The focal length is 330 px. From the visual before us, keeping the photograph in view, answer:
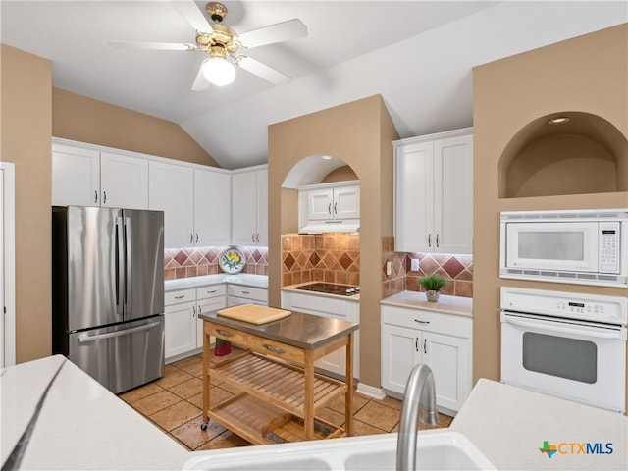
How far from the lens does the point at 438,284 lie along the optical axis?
307 centimetres

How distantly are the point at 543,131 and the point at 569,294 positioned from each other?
1.36 m

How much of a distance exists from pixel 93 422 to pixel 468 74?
3.19m

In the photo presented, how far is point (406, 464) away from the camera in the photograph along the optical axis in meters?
0.60

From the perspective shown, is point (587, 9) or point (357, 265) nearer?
point (587, 9)

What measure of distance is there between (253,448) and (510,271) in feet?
7.18

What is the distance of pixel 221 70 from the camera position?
194 cm

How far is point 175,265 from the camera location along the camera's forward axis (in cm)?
449

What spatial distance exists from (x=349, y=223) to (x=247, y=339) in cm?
170

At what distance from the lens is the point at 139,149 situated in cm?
412

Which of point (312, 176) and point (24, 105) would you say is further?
point (312, 176)

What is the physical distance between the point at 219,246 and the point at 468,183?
334 centimetres

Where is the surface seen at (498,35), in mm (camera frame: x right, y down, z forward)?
(1329, -1434, 2373)

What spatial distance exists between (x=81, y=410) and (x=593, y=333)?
2706mm

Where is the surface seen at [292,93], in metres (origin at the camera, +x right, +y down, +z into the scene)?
(-0.22, -1.47, 3.42)

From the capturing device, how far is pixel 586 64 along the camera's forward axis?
218 centimetres

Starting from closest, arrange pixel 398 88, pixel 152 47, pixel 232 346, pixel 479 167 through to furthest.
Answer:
pixel 152 47
pixel 479 167
pixel 398 88
pixel 232 346

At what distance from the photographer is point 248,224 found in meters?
4.61

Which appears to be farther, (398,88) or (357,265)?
(357,265)

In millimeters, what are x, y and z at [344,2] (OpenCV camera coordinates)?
(207, -1561, 2213)

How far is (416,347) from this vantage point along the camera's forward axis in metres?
2.90

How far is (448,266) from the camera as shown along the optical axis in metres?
3.43

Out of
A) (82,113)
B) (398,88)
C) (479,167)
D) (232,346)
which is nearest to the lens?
(479,167)
